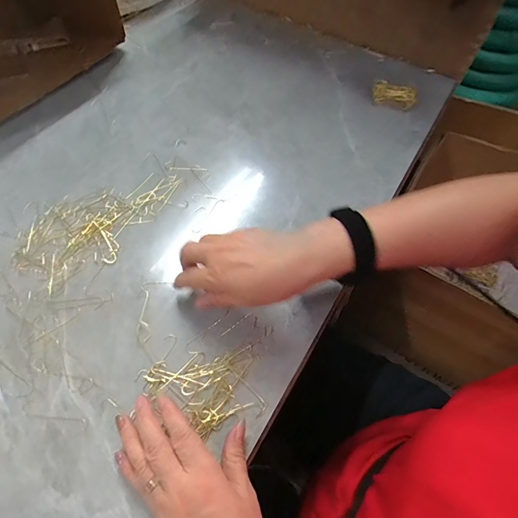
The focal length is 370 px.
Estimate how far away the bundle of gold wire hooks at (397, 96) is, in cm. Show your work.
Opposite edges: (371, 90), (417, 100)
Real size ≈ 7.8 cm
Size in pixels = √((417 − 371)² + (100 − 90)²) = 47 px
Depth = focal length × real size / size in pixels = 370 × 7.8 / 47 = 61.4 cm
